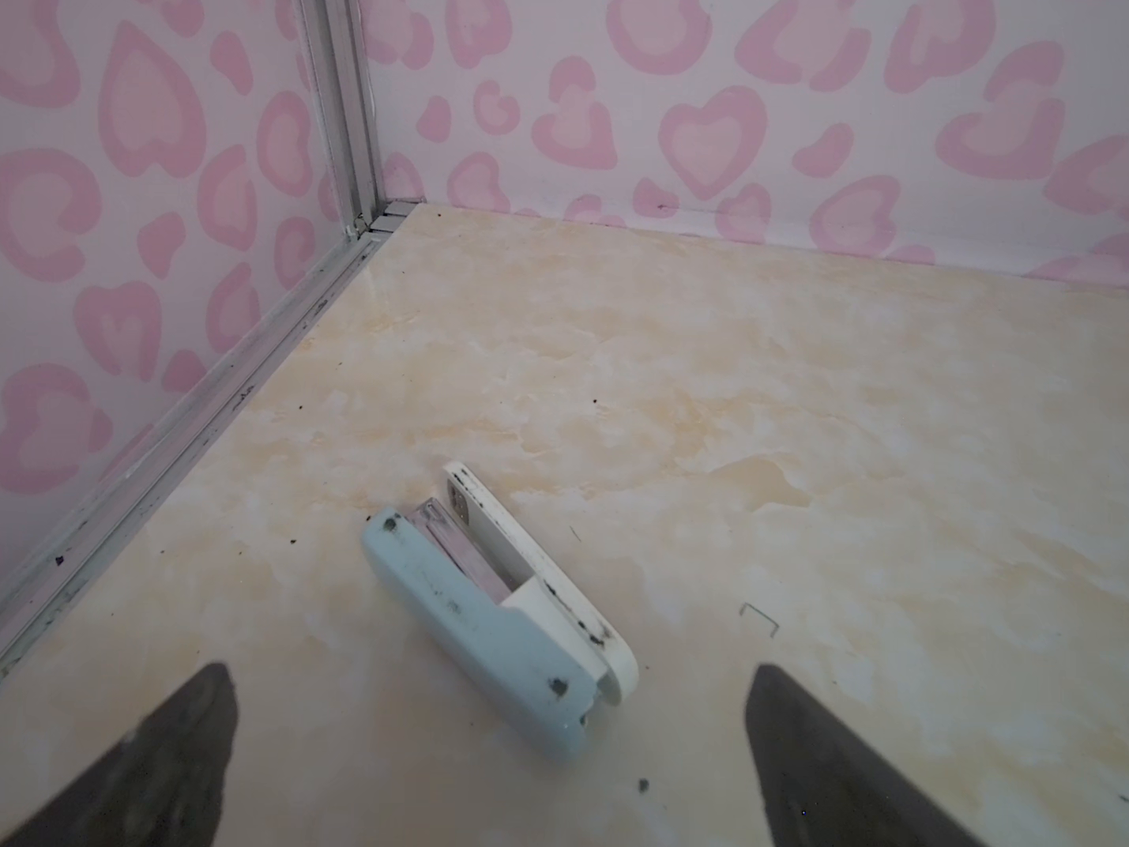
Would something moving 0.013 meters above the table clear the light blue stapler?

No.

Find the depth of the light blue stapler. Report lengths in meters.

0.19 meters.

